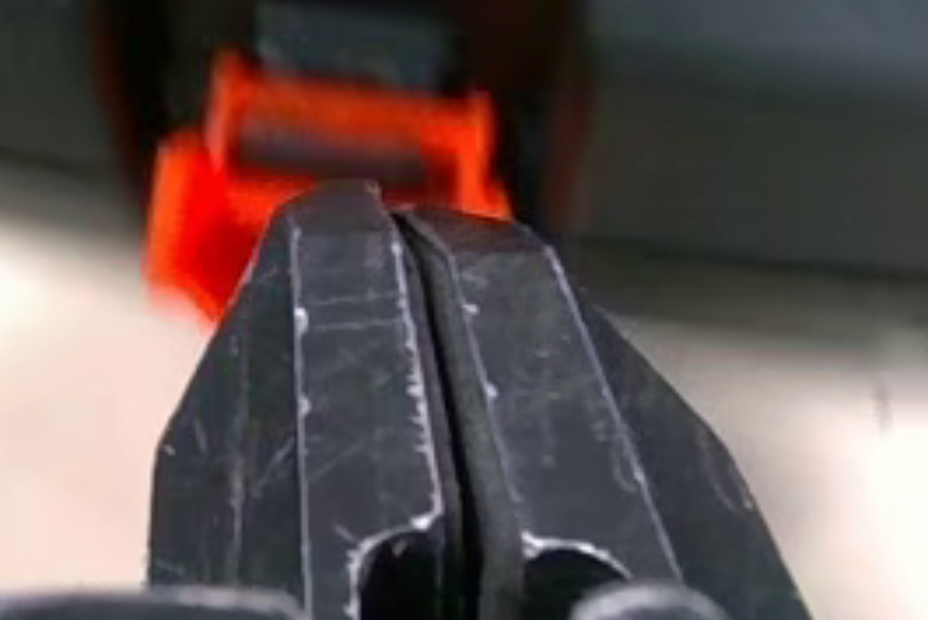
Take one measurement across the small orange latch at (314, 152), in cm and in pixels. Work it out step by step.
True size ≈ 2.8 cm
Opposite edges: (150, 210), (481, 95)
Apparent size = √((481 − 150)² + (210 − 95)²) = 350 px
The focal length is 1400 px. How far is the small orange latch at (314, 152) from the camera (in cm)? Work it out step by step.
Depth = focal length × true size ÷ apparent size = 1400 × 2.8 ÷ 350 = 11.2 cm
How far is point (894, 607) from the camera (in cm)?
12.7
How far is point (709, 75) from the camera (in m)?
0.093
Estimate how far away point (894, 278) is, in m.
0.110
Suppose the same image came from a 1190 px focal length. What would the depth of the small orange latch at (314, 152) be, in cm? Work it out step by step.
Depth = focal length × true size ÷ apparent size = 1190 × 2.8 ÷ 350 = 9.5 cm
